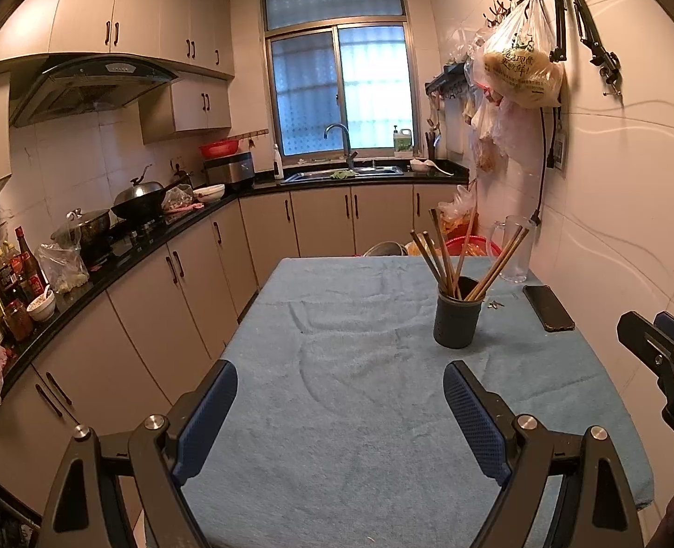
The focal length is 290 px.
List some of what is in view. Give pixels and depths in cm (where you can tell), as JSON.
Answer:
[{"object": "kitchen counter", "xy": [107, 269], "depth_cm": 77.6}, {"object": "dark round utensil holder", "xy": [457, 313], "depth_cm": 40.7}, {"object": "clear glass mug", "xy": [518, 268]}, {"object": "black phone", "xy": [548, 307], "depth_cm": 48.0}, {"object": "blue towel-covered table", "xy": [339, 386], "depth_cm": 39.3}]

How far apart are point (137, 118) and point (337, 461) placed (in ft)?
6.522

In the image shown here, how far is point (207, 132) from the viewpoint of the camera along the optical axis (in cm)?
185.4

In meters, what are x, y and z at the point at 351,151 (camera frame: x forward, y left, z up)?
(2.070, -0.110, 0.948)

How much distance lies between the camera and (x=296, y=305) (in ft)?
1.942

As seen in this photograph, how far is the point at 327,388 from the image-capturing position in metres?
0.389

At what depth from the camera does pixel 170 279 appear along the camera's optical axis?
1.077m

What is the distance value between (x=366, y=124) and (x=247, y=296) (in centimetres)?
155.2

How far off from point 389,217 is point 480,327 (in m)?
1.243

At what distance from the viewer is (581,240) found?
1.729 ft

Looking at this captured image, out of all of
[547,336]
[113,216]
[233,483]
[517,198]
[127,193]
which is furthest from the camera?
[113,216]

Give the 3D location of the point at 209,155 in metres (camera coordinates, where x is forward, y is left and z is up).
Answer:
(1.809, 0.929, 0.869)

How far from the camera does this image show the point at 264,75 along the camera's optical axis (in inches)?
69.54

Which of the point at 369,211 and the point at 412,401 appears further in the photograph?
the point at 369,211

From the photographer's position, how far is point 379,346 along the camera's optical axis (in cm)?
46.2

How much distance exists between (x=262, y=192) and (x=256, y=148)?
0.632 m

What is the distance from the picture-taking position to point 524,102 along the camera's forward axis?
0.543 meters
